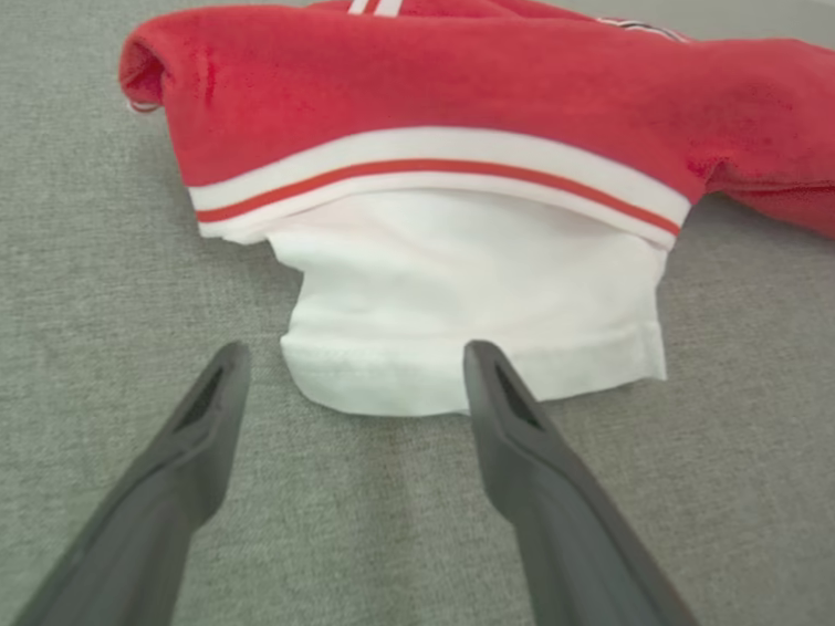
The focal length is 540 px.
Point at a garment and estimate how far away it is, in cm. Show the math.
Location: (466, 141)
Edges: (582, 16), (609, 386)
Size in the image = sqrt((609 - 582)^2 + (386 - 16)^2) = 371 px
Real size ≈ 11.1 cm
Depth = focal length * real size / size in the image = 540 * 11.1 / 371 = 16.2 cm
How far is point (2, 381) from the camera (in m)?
0.14
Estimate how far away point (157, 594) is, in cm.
6.7
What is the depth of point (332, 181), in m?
0.15
